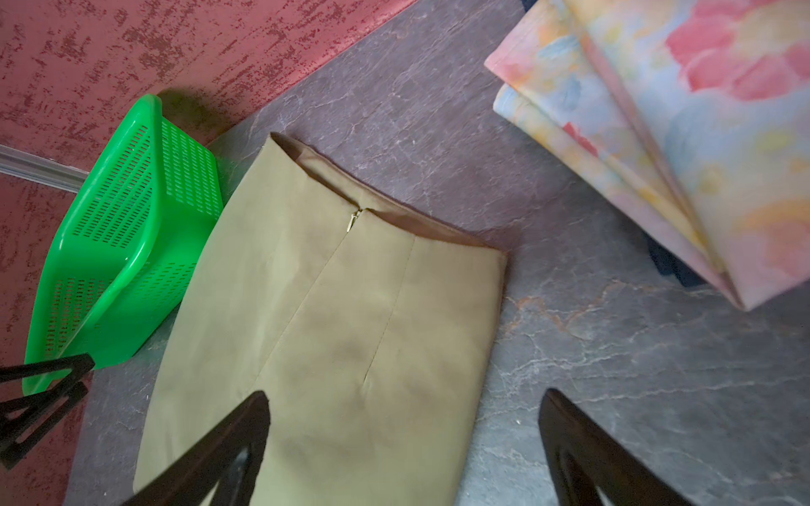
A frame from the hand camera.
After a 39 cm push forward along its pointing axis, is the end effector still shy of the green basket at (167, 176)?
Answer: no
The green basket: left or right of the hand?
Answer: left
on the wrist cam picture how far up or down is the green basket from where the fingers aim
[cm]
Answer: up: 1.0 cm
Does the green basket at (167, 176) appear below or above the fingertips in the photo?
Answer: above
